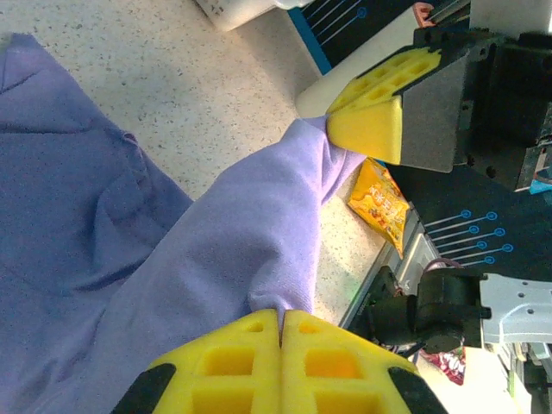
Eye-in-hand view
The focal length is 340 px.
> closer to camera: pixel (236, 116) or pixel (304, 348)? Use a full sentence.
Of the two, pixel (236, 116) and pixel (304, 348), the one nearest the camera is pixel (304, 348).
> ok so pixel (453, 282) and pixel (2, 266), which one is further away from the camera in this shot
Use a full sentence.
Seen from the camera, of pixel (453, 282) and pixel (2, 266) the further one is pixel (453, 282).
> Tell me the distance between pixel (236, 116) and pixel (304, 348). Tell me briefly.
Straight-line distance, pixel (236, 116) to pixel (304, 348): 377 mm.
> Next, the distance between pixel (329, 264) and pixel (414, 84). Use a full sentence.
The distance separating pixel (329, 264) and pixel (414, 84) is roughly 327 mm.
